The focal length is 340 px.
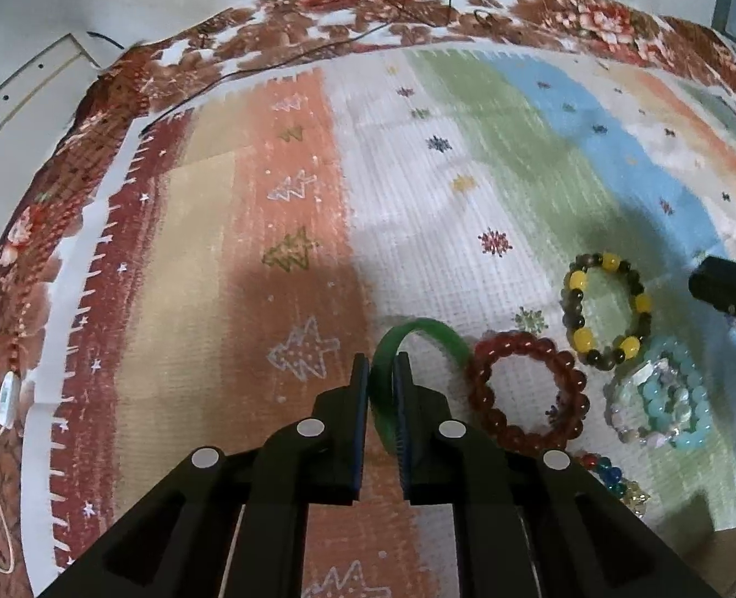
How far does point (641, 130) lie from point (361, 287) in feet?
1.295

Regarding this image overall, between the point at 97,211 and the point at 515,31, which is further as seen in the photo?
the point at 515,31

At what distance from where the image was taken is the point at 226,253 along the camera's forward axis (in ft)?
0.753

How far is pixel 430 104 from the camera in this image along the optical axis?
30.7 centimetres

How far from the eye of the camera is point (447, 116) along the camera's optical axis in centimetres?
29.3

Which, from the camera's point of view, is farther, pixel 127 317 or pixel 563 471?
pixel 127 317

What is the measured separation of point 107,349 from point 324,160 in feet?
0.775

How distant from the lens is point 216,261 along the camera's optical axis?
0.227 meters

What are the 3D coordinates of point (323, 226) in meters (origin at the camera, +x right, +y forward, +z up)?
(-0.031, 0.230, 0.050)

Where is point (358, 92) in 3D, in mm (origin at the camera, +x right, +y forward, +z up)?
(-12, 331, 232)

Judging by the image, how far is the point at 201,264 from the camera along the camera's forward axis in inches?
8.99

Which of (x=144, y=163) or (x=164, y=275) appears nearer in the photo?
(x=164, y=275)

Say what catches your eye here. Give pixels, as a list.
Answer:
- green bangle (418, 332)
- red bead bracelet (528, 393)

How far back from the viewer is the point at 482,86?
32.4 cm

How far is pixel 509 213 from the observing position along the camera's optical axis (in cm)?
22.3

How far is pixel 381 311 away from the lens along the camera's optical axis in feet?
0.636

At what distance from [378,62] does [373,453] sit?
17.75 inches

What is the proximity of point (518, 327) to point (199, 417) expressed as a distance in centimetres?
19.1
